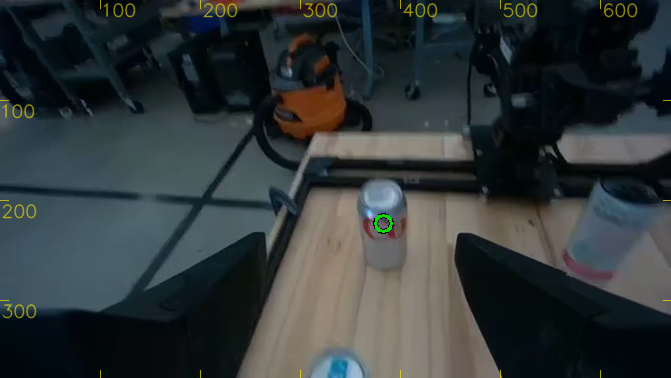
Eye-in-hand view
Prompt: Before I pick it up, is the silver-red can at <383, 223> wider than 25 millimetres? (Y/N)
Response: Y

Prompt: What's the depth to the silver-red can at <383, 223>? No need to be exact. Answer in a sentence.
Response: The distance from the camera to the silver-red can at <383, 223> is 430 millimetres.

